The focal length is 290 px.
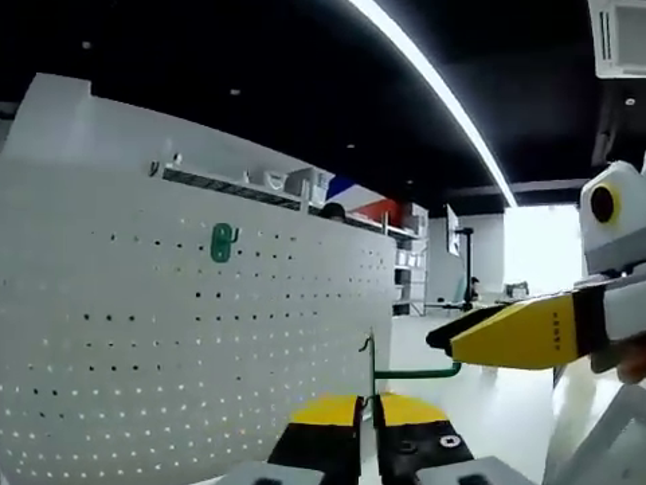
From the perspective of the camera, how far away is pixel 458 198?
5.173m

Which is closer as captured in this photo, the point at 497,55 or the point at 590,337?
the point at 590,337

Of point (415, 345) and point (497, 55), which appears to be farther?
point (497, 55)

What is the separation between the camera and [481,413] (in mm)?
450

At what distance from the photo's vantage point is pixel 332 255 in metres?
0.440

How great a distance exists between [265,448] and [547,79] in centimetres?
318.0

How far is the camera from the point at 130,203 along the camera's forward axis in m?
0.236

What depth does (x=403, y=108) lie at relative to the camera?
8.978 feet

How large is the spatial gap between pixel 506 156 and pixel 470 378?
3817 mm

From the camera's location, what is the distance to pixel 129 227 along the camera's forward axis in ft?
0.772

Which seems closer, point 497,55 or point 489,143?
point 497,55

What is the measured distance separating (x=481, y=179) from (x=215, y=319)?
16.225ft

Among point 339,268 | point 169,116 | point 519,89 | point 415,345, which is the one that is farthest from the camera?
point 169,116

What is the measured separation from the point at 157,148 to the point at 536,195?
593.3 centimetres

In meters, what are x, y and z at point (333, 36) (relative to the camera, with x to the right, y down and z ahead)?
(0.019, -1.650, 1.847)

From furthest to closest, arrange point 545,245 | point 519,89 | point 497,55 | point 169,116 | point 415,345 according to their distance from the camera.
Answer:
point 545,245 > point 169,116 > point 519,89 > point 497,55 > point 415,345

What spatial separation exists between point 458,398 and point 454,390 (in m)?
0.053

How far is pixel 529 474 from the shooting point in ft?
0.702

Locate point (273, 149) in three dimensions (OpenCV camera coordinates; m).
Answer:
(-0.641, -1.153, 3.396)

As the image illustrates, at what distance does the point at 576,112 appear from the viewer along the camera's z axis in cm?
195.6

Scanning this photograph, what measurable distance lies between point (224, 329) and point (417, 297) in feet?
14.477

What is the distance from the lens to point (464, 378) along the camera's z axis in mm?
675

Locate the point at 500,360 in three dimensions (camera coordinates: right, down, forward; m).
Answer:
(0.061, 0.041, 0.079)
